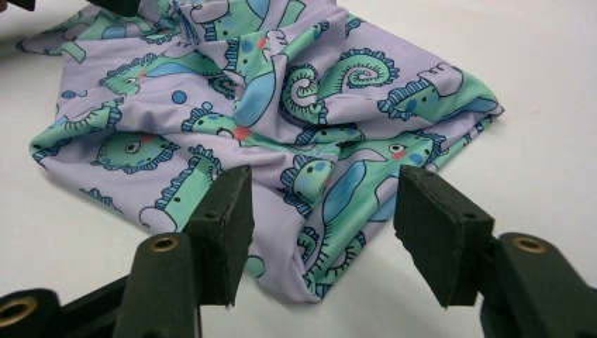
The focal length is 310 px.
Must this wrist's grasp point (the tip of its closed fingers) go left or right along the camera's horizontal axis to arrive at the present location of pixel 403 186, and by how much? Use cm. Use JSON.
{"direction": "right", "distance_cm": 2.3}

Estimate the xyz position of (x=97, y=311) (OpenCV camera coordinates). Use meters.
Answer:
(-0.041, 0.029, 0.062)

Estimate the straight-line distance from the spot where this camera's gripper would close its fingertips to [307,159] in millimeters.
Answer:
27

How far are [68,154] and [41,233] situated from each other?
45mm

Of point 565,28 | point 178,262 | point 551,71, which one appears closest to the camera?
point 178,262

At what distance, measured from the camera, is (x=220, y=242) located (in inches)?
2.70

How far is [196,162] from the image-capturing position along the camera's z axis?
0.530 ft

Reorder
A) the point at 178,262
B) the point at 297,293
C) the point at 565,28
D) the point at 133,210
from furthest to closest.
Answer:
the point at 565,28, the point at 133,210, the point at 297,293, the point at 178,262

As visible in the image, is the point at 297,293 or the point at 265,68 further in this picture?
the point at 265,68

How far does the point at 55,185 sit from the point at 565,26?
1.243ft

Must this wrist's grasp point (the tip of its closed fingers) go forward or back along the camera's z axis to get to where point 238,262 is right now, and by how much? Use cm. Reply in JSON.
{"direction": "back", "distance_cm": 3.3}

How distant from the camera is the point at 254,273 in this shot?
0.12 metres

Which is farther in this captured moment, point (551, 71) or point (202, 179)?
point (551, 71)

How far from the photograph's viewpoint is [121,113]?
15.6cm

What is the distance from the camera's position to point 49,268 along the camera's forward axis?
13.1 cm

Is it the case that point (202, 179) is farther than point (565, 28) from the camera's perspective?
No

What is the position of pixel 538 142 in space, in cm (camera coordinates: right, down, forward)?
(13.3, -1.4, 16.7)

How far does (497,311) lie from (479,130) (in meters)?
0.14

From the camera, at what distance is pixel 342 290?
0.12 metres

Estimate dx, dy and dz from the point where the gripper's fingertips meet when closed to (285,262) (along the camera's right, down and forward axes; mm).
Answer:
(-14, 29, 4)

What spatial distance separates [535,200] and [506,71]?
0.11 m

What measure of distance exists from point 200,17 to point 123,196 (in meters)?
0.12

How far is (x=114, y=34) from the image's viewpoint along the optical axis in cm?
24.9

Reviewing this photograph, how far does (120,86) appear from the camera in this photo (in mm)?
210

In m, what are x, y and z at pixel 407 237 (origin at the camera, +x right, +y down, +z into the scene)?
(0.033, 0.021, 0.092)

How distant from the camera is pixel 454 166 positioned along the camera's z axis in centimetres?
15.9

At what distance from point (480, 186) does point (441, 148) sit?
0.03 meters
